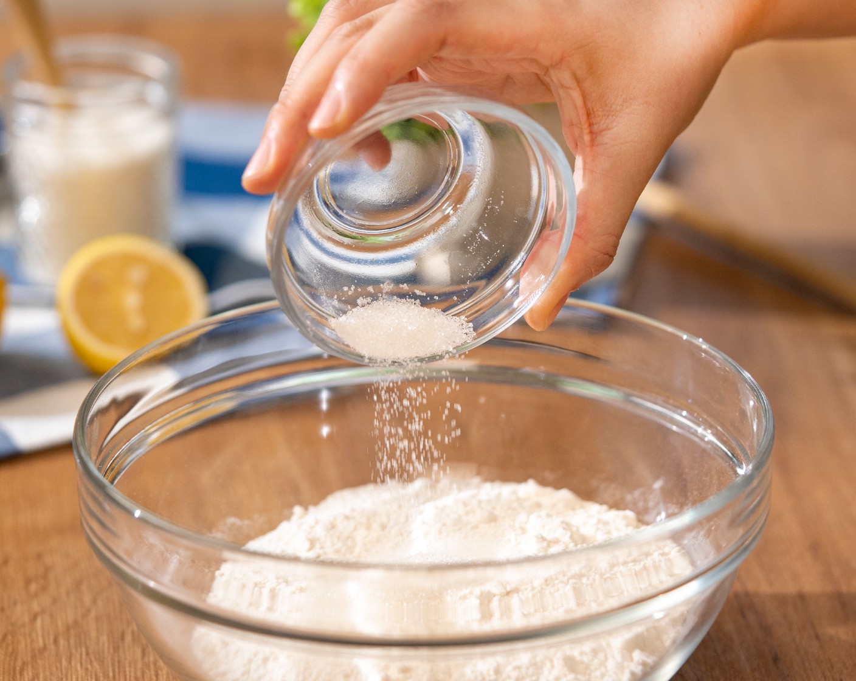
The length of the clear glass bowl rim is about 182 millimeters.
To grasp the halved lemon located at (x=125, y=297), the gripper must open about 62 millimeters.
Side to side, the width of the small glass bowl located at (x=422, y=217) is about 94 millimeters.
